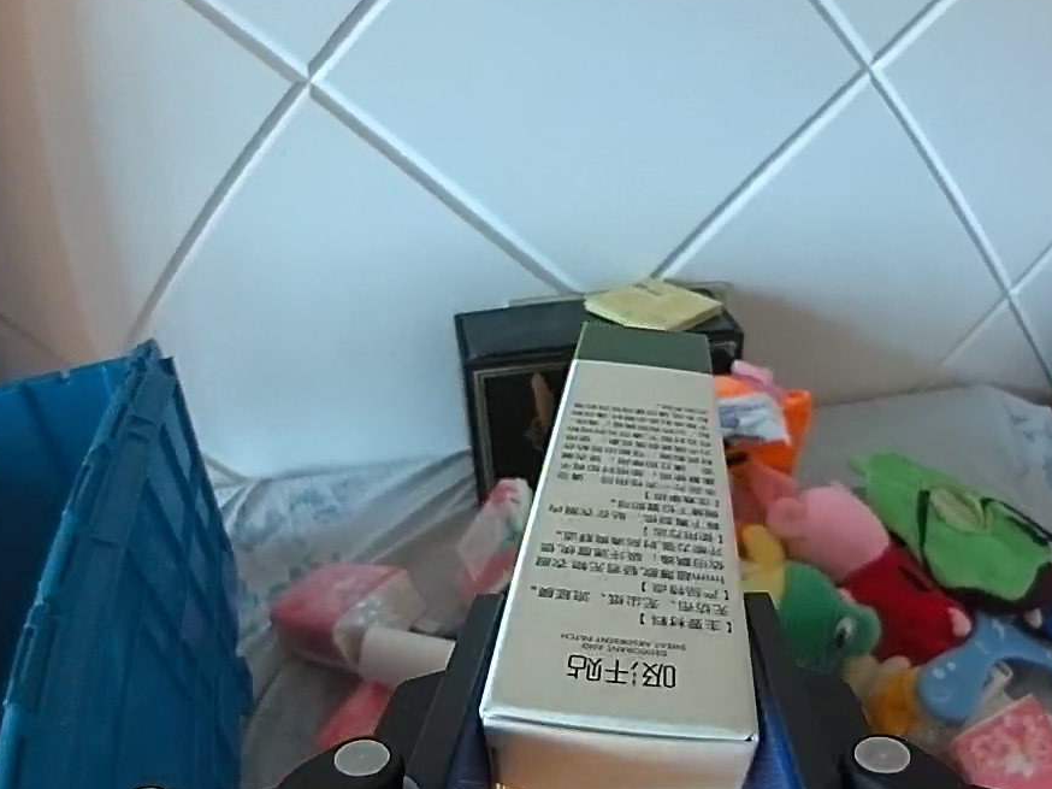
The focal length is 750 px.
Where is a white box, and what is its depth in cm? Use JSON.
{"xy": [621, 704], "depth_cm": 9.0}
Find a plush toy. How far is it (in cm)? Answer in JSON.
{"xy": [828, 530], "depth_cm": 58.8}
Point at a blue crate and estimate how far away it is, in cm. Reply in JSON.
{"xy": [25, 546], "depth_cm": 45.7}
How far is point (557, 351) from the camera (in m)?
0.70
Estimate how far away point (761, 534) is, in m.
0.60
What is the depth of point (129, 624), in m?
0.29
